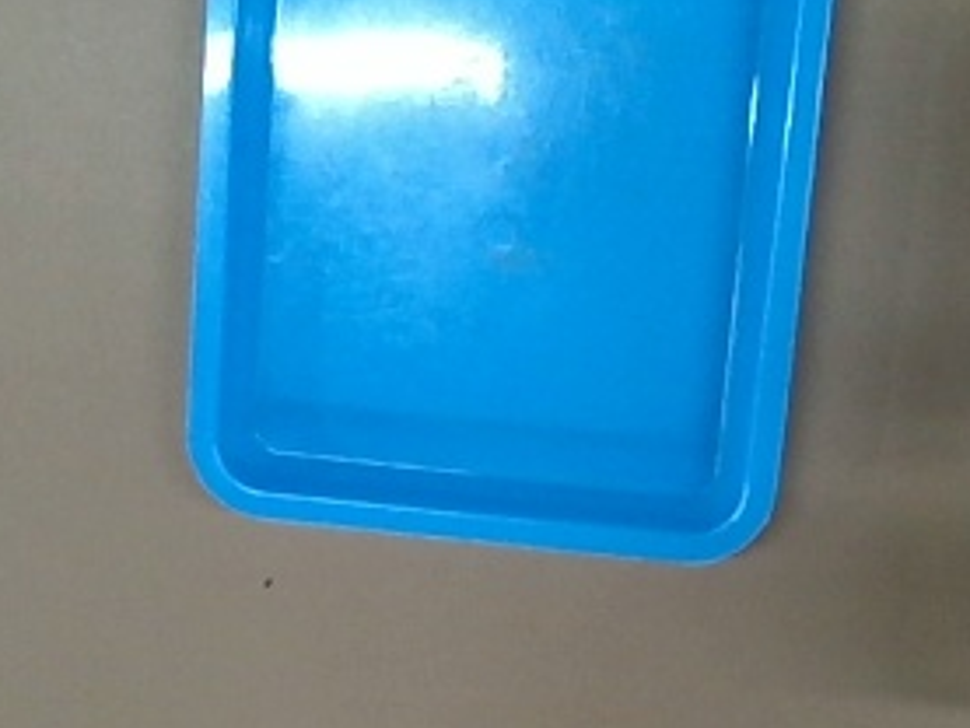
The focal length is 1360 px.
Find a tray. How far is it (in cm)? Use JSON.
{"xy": [516, 197], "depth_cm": 61.1}
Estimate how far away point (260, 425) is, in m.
0.637
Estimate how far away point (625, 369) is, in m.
0.618
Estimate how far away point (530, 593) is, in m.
0.640
